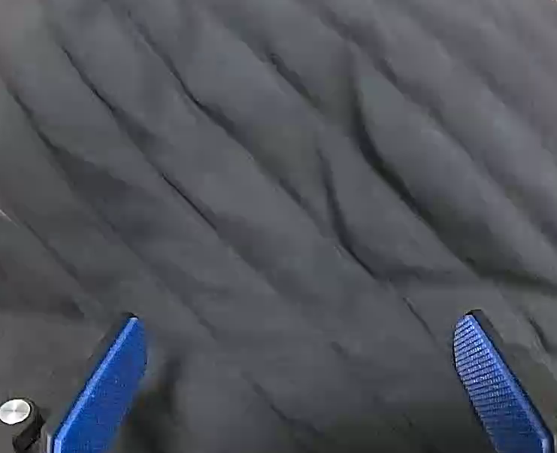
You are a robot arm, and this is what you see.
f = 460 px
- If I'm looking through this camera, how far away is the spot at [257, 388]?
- Its depth is about 14.9 cm.
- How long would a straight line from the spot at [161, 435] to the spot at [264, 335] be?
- They're about 5.4 cm apart.
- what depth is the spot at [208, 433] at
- It's roughly 14.8 cm from the lens.
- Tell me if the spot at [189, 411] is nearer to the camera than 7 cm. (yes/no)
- No.
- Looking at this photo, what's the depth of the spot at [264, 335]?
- Roughly 15.0 cm from the viewpoint.
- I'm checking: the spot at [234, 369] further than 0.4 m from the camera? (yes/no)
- No.
